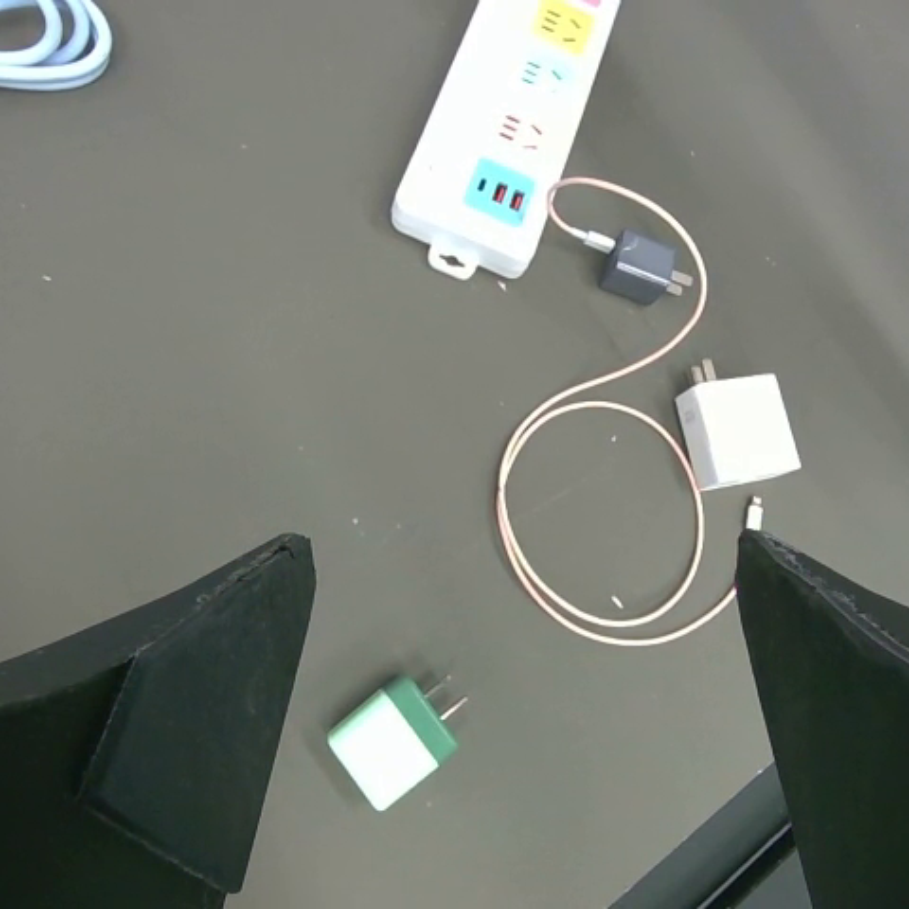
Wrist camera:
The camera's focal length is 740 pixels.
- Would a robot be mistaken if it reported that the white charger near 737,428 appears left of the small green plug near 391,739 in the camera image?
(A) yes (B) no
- A
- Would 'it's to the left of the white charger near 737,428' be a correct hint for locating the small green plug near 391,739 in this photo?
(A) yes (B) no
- A
